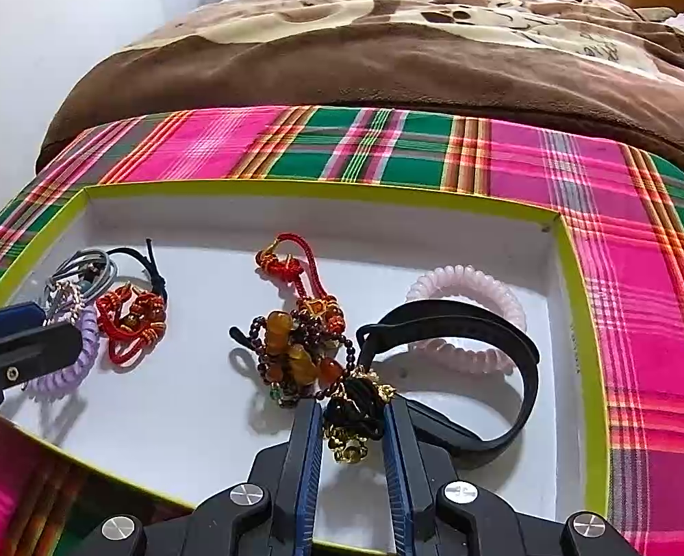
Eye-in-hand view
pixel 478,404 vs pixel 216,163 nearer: Pixel 478,404
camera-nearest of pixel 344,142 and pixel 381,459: Pixel 381,459
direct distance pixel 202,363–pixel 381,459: 8.5 cm
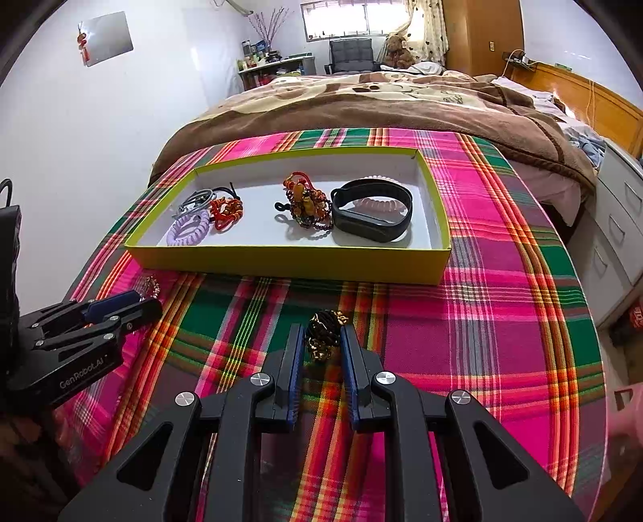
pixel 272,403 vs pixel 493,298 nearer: Pixel 272,403
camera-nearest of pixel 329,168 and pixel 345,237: Pixel 345,237
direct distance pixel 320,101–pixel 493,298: 84.0 cm
